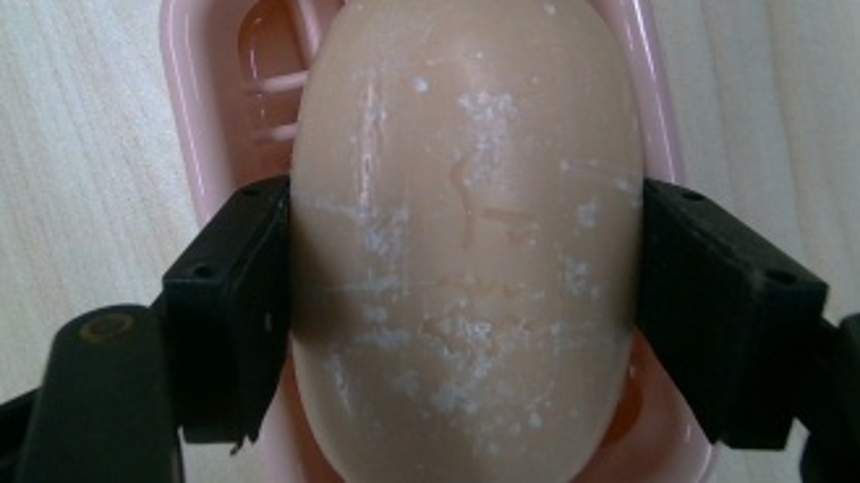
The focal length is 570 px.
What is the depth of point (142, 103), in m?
0.130
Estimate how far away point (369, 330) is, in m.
0.073
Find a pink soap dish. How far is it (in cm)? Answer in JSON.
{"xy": [218, 16], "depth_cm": 9.7}
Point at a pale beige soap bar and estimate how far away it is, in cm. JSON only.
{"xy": [469, 199], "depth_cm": 7.1}
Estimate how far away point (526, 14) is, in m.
0.075
